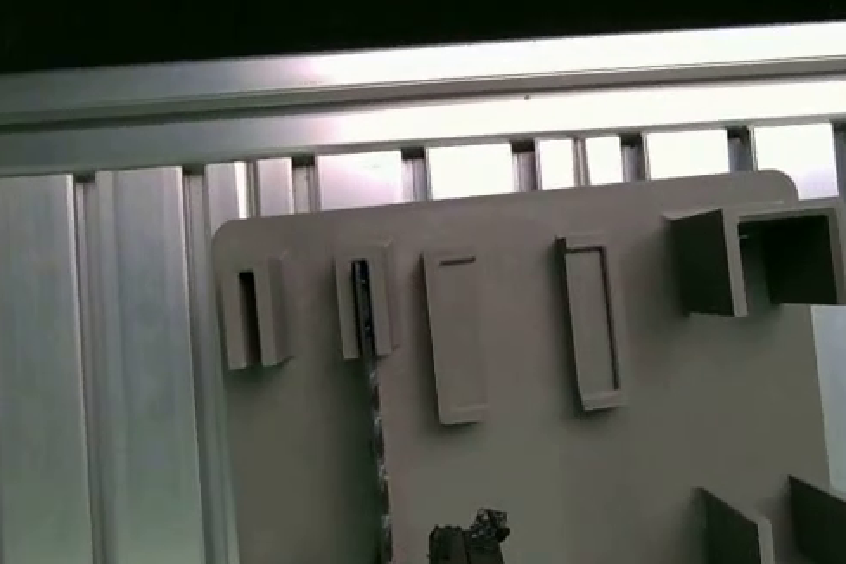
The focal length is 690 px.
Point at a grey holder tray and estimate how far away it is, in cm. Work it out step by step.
Position in the image: (570, 386)
Edges: (234, 464), (820, 413)
Size in pixels = √((820 - 234)² + (464 - 413)²) = 588 px
True size ≈ 20.6 cm
Distance = focal length · true size / size in pixels = 690 · 20.6 / 588 = 24.2 cm
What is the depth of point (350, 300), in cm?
21.5
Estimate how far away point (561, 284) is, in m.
0.238
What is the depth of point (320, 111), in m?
0.246
